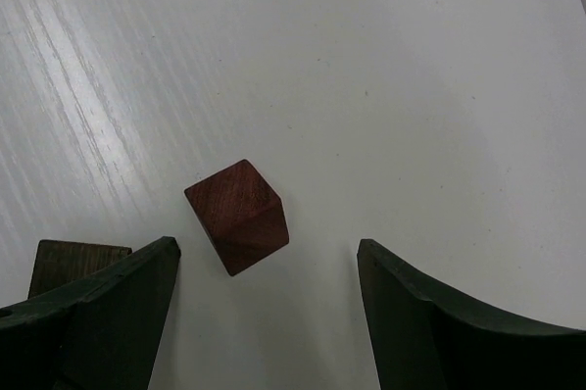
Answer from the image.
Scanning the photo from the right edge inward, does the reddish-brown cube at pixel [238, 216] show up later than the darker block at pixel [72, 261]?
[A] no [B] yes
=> A
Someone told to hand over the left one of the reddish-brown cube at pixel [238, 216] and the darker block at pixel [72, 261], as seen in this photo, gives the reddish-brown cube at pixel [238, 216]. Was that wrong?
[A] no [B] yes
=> B
